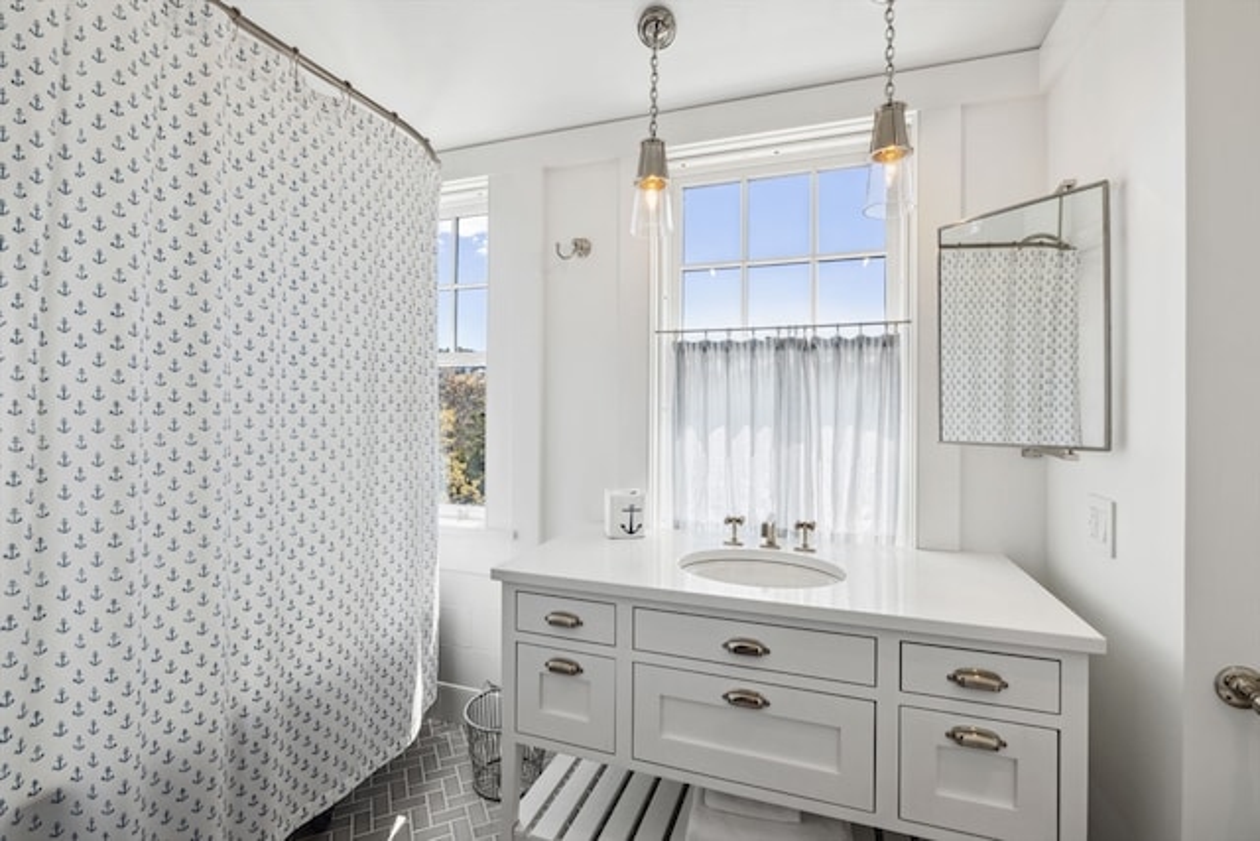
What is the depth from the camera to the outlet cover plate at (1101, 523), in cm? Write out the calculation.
Edges: (1105, 497), (1105, 556)
Real size across the line of sight ~ 14.0 cm
Size in pixels = 556 - 497 = 59 px
Focal length ~ 550 px
Depth = focal length * real size / size in pixels = 550 * 14.0 / 59 = 130.5 cm
